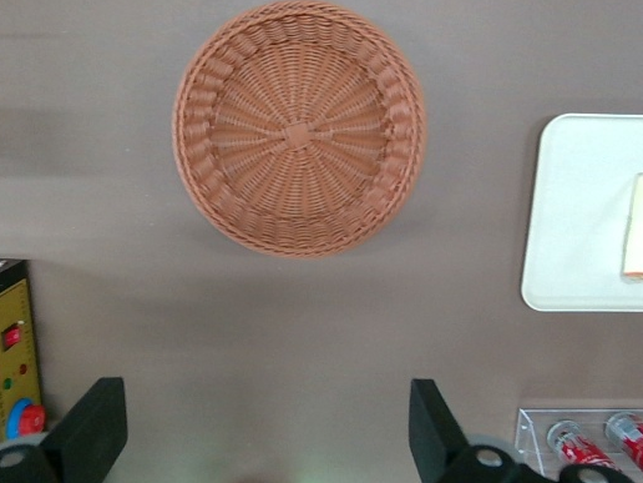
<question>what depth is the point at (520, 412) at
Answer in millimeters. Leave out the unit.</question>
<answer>727</answer>
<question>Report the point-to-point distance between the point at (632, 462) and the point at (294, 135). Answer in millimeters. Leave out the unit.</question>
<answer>681</answer>
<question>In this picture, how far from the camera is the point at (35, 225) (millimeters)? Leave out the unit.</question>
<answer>626</answer>
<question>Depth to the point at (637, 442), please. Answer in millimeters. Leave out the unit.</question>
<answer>677</answer>
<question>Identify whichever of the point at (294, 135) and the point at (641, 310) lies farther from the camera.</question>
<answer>point at (641, 310)</answer>
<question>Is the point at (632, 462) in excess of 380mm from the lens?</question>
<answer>Yes.</answer>
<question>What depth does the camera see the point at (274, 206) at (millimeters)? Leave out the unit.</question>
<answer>619</answer>
